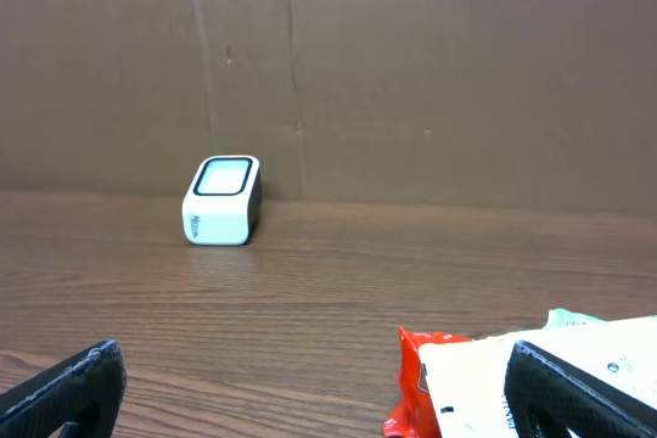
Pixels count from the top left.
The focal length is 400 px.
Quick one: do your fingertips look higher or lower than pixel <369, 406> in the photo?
higher
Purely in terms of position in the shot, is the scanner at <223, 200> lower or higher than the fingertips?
higher
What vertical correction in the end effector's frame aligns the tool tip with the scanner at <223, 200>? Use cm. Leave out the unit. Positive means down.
12.3
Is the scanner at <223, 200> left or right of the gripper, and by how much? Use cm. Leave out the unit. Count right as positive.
-12.0
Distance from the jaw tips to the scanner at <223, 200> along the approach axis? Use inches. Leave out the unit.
16.0
